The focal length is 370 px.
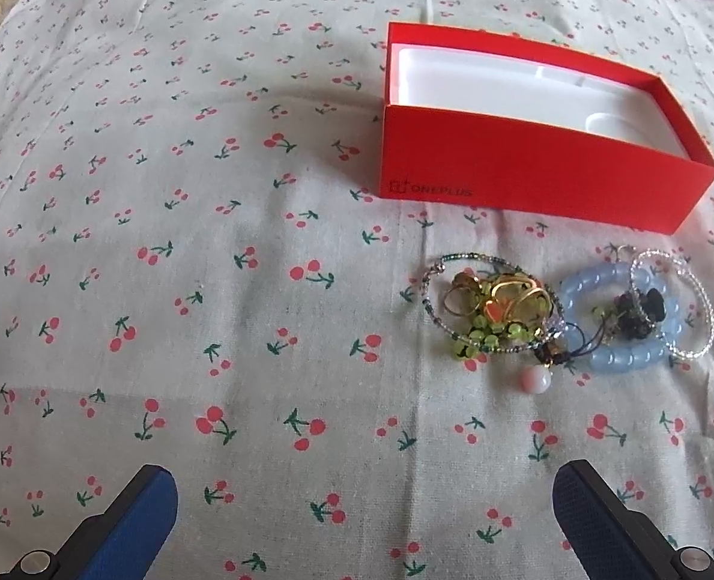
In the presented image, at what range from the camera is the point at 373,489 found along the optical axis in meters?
0.144

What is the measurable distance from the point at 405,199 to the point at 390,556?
0.165 m

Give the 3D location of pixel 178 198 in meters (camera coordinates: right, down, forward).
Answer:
(-0.096, -0.051, 0.221)

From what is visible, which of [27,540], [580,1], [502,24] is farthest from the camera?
[580,1]

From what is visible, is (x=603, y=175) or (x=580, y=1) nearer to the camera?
(x=603, y=175)

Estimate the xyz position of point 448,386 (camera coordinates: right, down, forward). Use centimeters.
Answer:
(3.6, 3.8, 16.9)

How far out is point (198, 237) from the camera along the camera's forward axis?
0.207 m

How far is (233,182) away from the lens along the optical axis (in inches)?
8.82

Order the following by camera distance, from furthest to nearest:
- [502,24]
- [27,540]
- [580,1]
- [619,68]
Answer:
[580,1], [502,24], [619,68], [27,540]

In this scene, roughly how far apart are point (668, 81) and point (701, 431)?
0.334 m

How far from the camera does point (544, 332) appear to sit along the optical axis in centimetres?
18.0

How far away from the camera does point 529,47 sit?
0.741 ft

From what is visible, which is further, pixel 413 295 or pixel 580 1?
pixel 580 1

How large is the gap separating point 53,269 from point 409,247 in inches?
7.64

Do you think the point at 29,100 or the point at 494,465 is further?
the point at 29,100

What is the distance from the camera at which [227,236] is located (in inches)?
8.14

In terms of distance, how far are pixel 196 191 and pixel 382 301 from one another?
0.117m

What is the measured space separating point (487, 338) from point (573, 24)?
0.351 meters

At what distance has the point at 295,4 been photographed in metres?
0.340

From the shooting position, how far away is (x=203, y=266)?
199mm

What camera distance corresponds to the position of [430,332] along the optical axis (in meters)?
0.182

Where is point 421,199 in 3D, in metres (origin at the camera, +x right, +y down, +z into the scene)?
(0.032, -0.047, 0.221)

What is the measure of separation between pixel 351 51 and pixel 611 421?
0.945ft
